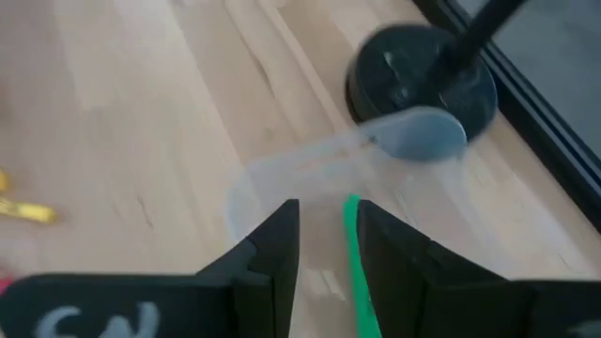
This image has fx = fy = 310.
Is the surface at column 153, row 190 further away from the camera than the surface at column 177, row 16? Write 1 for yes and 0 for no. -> 0
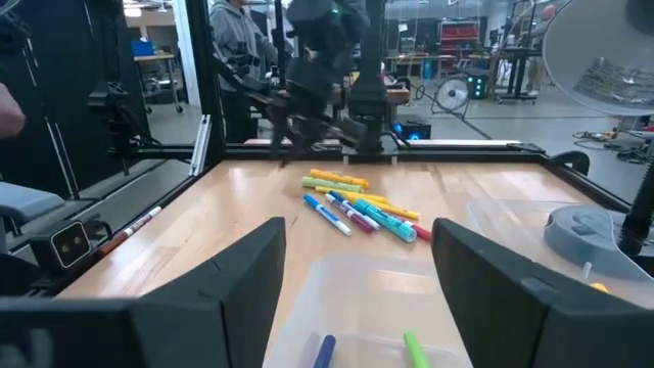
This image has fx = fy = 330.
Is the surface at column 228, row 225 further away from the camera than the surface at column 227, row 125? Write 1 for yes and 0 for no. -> 0
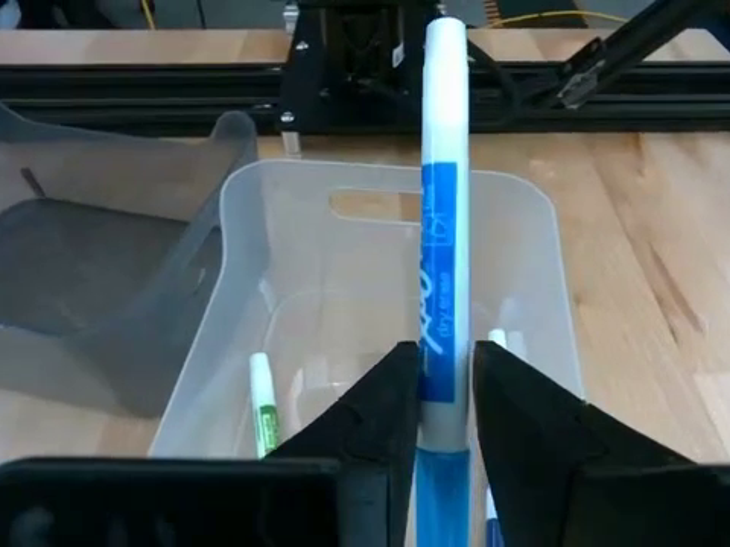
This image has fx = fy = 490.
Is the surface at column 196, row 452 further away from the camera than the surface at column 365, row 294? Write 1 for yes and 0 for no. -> 0
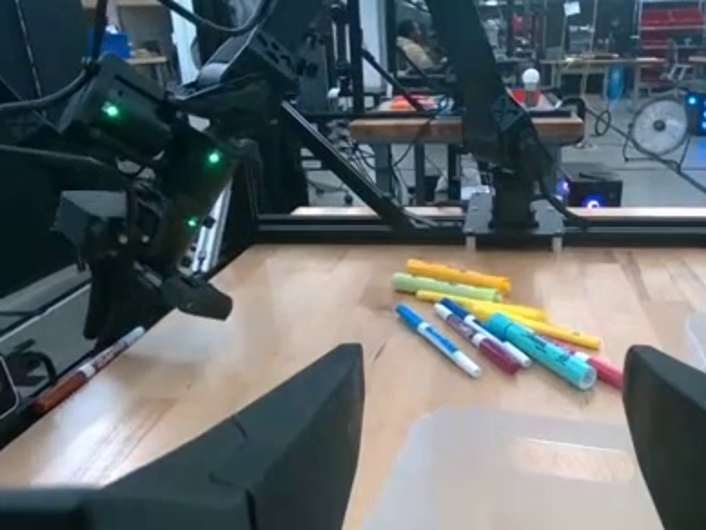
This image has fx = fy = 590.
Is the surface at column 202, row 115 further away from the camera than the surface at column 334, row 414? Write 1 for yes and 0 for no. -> 1
